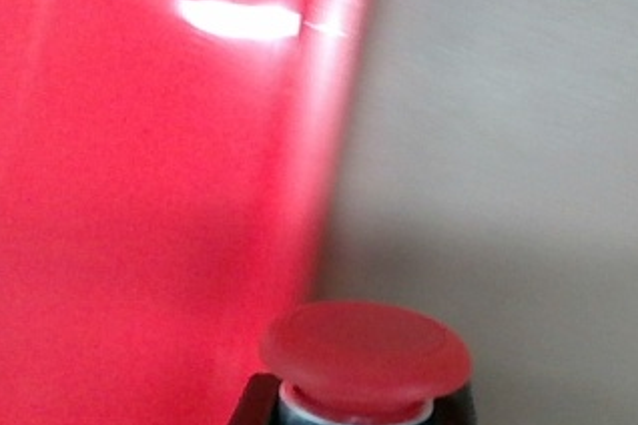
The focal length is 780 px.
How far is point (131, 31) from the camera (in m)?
0.270
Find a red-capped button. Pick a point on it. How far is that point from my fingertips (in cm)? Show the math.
Where the fingertips would meet: pixel (356, 420), depth ≈ 16.4 cm
Red-capped button: pixel (362, 363), depth ≈ 13.5 cm
Forward = object depth − fingertip depth = 13.5 − 16.4 = -2.9 cm
Right of the fingertips ≈ 0.3 cm
Down from the fingertips ≈ -2.1 cm
Total distance = √(forward² + right² + down²) = √((-2.9)² + 0.3² + (-2.1)²) = 3.6 cm
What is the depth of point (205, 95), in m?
0.269
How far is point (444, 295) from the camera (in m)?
0.266
